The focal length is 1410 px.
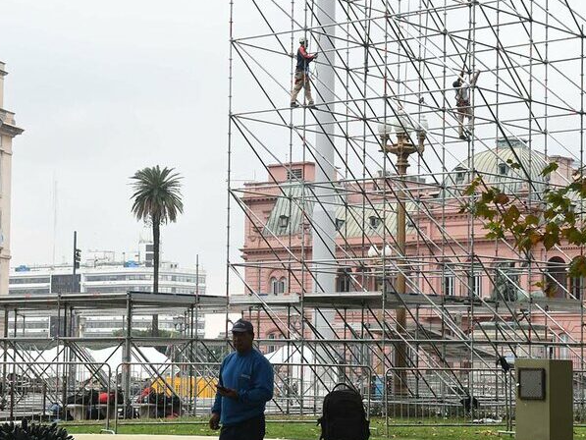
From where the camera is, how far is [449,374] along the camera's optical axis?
116ft

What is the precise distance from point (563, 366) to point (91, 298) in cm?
1282

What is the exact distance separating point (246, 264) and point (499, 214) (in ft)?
61.9

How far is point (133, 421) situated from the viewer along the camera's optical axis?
2620cm

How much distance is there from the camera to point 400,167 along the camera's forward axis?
40255mm

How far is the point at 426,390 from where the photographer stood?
35292mm

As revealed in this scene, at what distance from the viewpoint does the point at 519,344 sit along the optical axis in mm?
30734

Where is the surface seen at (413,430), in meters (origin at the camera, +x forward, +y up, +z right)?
(25.23, -3.77, 2.16)

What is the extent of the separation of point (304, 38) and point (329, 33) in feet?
11.1

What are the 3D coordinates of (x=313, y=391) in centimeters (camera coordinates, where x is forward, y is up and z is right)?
(3268, -397, 48)

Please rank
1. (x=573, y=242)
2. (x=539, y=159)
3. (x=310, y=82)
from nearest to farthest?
1. (x=573, y=242)
2. (x=310, y=82)
3. (x=539, y=159)

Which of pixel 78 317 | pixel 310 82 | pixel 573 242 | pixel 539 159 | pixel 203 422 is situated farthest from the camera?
pixel 539 159

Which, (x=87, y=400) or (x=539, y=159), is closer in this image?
(x=87, y=400)

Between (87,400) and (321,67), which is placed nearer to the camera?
(87,400)

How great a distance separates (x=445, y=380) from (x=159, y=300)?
22.2 ft

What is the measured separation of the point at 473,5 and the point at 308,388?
9601mm

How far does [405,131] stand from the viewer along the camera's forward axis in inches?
1222

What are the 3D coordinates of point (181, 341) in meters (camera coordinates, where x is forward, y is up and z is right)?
(31.60, -2.71, -2.50)

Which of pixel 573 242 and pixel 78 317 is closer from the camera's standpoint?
pixel 573 242

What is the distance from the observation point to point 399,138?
39.7m

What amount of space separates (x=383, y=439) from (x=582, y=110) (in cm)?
1304

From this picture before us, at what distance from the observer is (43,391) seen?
26748 mm

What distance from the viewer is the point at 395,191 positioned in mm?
32382
